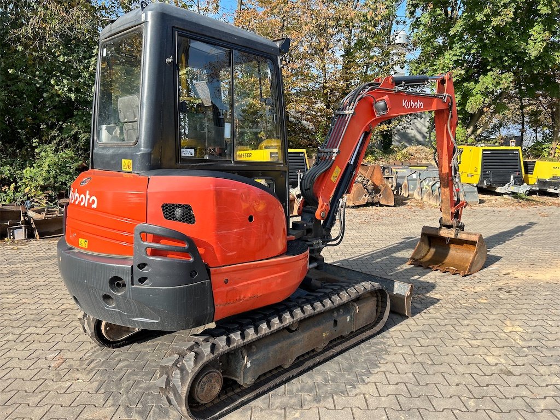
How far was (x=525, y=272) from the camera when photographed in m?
6.25

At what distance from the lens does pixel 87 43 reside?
11.1 m

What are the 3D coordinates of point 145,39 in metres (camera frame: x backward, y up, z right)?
(-2.75, 1.20, -0.95)

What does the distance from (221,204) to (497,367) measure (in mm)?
2844

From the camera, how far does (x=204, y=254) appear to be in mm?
2699

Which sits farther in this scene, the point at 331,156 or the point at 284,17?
the point at 284,17

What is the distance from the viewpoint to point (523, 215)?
1193 cm

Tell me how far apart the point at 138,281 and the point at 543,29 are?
20478 millimetres

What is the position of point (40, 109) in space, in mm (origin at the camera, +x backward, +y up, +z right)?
(-11188, 2881, -6848)

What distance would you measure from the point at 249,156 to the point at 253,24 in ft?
49.4

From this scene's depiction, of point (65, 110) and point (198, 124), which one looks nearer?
point (198, 124)

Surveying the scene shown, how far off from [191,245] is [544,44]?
19.7 meters

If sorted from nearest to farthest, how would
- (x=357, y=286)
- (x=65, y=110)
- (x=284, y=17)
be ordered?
(x=357, y=286) < (x=65, y=110) < (x=284, y=17)

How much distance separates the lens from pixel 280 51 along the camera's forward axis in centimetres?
354

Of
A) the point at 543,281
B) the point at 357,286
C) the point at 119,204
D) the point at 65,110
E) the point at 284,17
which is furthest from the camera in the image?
the point at 284,17

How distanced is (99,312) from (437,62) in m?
20.3

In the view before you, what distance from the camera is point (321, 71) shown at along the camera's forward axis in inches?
693

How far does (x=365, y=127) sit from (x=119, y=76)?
269cm

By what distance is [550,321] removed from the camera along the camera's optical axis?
4.46 metres

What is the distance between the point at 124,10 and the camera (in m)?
11.6

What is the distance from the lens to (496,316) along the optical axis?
4559 millimetres

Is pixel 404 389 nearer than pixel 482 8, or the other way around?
pixel 404 389

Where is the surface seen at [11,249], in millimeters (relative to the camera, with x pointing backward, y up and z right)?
(-7566, -755, -5180)
